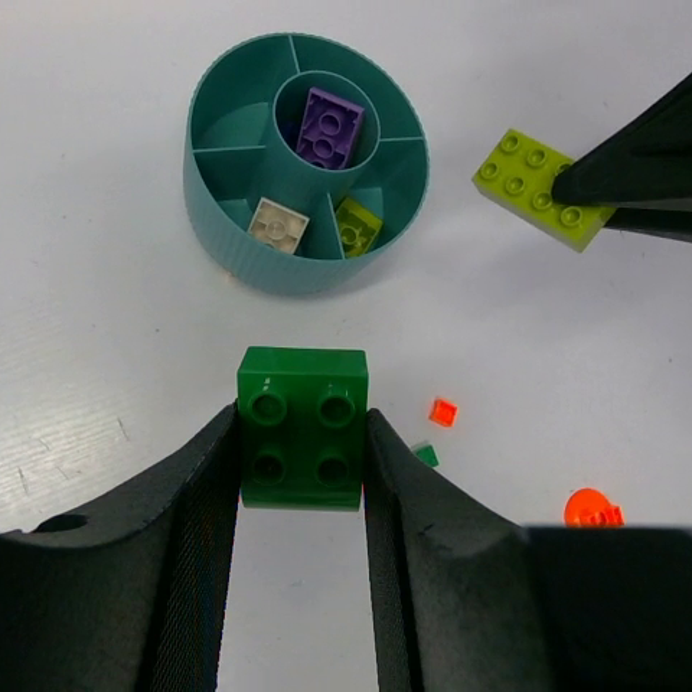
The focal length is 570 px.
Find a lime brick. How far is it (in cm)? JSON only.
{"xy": [518, 173], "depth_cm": 26.8}
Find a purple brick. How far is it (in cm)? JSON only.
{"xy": [332, 121], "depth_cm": 32.4}
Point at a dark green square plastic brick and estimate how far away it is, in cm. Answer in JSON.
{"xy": [303, 397], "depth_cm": 13.4}
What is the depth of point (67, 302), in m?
0.364
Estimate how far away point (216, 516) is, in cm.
11.0
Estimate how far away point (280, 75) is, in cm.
36.5
